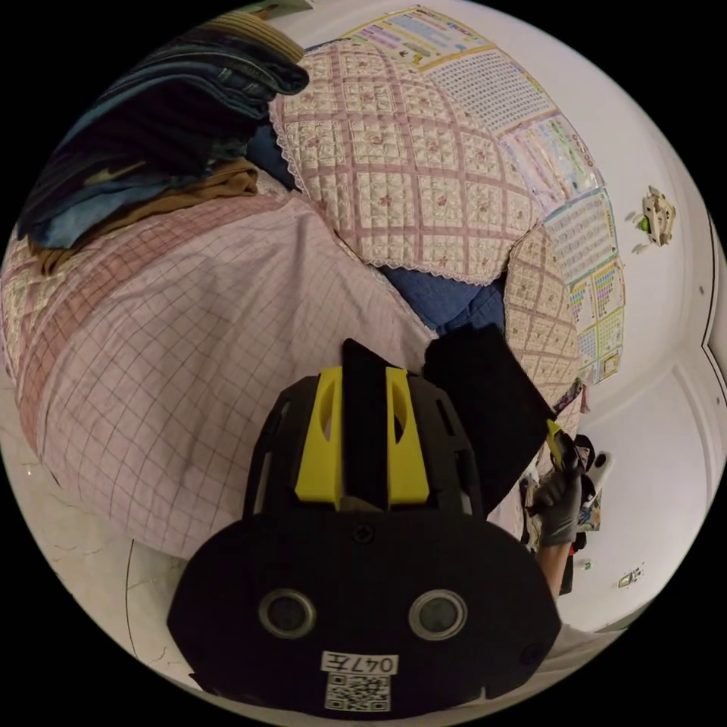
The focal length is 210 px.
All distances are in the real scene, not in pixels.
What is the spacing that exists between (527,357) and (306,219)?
122.1 centimetres

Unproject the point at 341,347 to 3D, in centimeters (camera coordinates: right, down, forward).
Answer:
(-4.7, -4.3, 42.0)

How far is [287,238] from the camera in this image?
1.405ft

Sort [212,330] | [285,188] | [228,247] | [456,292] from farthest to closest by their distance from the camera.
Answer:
[456,292]
[285,188]
[228,247]
[212,330]

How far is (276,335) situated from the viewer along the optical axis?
12.36 inches

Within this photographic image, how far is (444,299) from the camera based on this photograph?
32.02 inches

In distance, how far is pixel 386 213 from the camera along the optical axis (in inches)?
23.11

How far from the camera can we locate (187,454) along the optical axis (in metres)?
0.167

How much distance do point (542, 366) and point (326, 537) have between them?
147.3cm

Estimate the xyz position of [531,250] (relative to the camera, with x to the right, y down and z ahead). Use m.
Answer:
(0.798, -0.571, 0.743)

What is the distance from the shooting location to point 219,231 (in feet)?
0.941

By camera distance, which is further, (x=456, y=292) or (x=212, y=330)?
(x=456, y=292)

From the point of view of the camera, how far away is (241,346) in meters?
0.263

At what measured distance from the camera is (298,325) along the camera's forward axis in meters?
0.355

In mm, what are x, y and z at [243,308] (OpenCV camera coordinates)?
(-184, -92, 286)

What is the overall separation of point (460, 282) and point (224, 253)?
0.803 meters

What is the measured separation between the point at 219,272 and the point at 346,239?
50.0 centimetres

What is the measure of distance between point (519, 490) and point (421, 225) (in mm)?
1855

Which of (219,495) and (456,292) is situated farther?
(456,292)

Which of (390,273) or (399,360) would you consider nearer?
(399,360)

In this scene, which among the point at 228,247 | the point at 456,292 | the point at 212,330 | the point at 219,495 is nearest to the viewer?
the point at 219,495

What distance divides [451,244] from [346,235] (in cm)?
38.1

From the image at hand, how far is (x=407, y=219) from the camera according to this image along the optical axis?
0.602 metres
